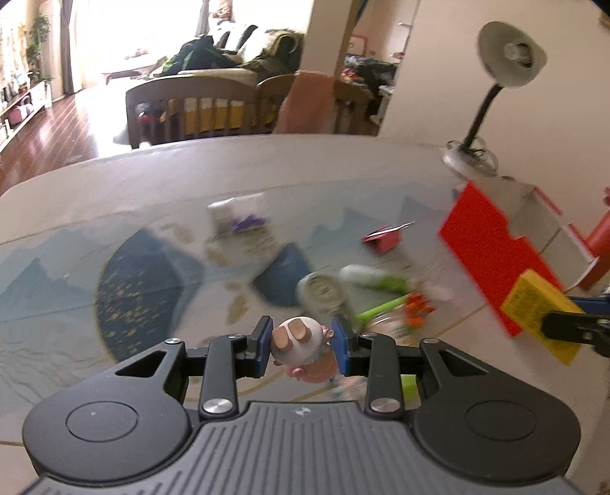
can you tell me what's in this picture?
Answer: a dark gripper holds a small round pinkish object over a table scattered with small items, with a lived-in room behind it.
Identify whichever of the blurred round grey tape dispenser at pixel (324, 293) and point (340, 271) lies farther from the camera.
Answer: point (340, 271)
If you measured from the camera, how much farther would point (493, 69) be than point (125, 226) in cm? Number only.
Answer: 7.0
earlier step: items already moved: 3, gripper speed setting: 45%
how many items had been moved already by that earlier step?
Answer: 3 items had been moved already.
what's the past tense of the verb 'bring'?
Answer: the past tense of 'bring' is 'brought'.
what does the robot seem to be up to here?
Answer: it looks like it's picking up small things from a cluttered table.
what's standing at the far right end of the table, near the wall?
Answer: a grey desk lamp
